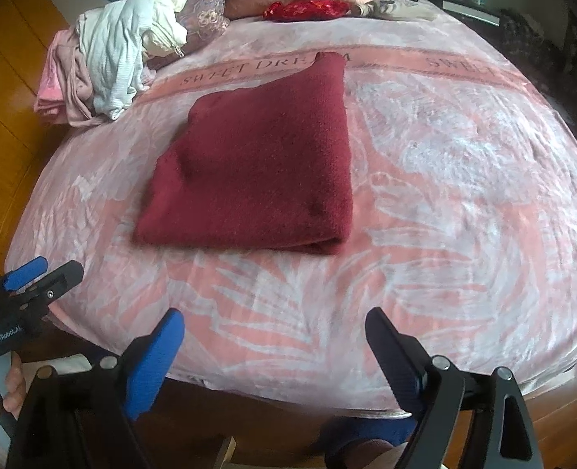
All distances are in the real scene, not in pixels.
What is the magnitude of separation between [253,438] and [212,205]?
0.602 metres

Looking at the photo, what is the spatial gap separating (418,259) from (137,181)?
0.419 meters

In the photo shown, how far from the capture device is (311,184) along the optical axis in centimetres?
22.7

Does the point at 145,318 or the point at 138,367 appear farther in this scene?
the point at 145,318

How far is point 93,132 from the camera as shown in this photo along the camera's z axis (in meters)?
0.566

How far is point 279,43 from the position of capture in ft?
1.733

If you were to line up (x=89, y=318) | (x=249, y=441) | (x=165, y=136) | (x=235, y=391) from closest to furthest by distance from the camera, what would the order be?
(x=235, y=391) < (x=89, y=318) < (x=165, y=136) < (x=249, y=441)

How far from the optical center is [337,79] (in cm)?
26.5

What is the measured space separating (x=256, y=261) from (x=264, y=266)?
0.011 meters

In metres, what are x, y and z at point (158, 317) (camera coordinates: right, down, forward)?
(-0.146, 0.093, 0.247)

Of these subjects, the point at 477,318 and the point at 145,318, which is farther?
the point at 145,318

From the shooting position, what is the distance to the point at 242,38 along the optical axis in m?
0.604

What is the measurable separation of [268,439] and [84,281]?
0.555 m

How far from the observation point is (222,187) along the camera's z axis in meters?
0.252

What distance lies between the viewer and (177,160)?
10.80 inches

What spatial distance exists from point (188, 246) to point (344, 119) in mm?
225

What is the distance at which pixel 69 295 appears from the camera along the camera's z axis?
0.286 metres

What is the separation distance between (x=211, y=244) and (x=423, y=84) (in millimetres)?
437

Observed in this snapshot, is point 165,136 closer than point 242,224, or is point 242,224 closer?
point 242,224

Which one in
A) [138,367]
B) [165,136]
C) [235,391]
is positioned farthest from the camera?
[165,136]

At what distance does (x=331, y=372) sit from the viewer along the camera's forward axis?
19.6 centimetres

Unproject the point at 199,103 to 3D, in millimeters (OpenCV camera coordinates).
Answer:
(-130, -198, 328)

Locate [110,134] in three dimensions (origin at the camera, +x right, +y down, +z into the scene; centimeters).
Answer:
(-46.3, -27.2, 51.1)
